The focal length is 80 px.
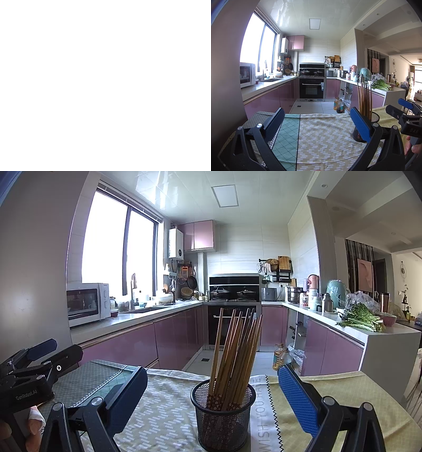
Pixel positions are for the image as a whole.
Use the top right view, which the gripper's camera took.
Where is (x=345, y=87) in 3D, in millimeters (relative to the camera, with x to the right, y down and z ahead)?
(680, 63, 1856)

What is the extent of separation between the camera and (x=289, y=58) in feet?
8.83

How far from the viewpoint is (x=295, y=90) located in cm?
242.1

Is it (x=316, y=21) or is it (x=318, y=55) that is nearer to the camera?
(x=316, y=21)

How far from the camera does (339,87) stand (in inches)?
94.44

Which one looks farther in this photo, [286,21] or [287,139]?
[286,21]

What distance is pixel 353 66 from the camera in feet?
5.90

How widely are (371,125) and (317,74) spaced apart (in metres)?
2.58

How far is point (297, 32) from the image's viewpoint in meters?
2.25

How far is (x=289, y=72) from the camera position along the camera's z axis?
2.71m

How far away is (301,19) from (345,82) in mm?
1976

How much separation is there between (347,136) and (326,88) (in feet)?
7.59

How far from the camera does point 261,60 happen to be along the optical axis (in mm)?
1493

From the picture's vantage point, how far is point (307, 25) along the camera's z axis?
1.85m

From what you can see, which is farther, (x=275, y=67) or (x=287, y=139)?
(x=275, y=67)

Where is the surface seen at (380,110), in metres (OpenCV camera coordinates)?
(0.427, 0.175, 0.409)

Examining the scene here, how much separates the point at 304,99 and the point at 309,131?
7.596 feet
